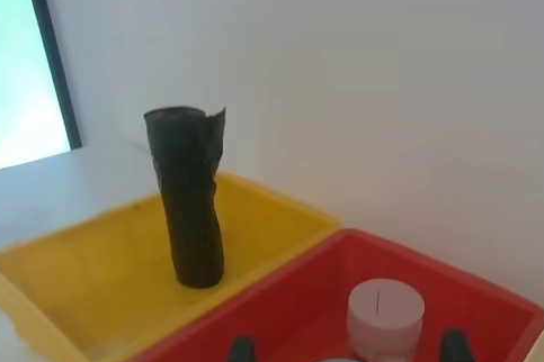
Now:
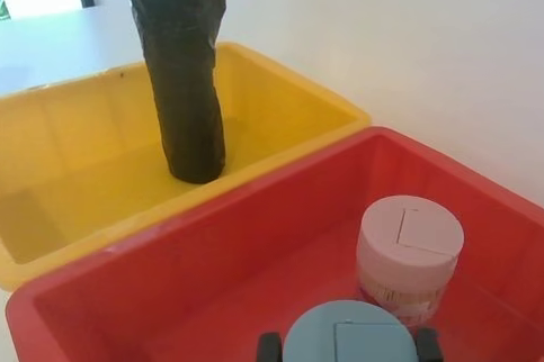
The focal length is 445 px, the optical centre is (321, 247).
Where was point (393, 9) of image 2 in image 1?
[347, 140]
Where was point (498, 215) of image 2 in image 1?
[448, 286]
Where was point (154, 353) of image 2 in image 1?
out of view
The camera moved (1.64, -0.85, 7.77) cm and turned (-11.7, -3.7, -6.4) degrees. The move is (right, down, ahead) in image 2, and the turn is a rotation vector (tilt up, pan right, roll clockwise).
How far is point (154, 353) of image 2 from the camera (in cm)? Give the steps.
Match in image 1: out of view, so can't triangulate
Depth ≈ 25.4 cm
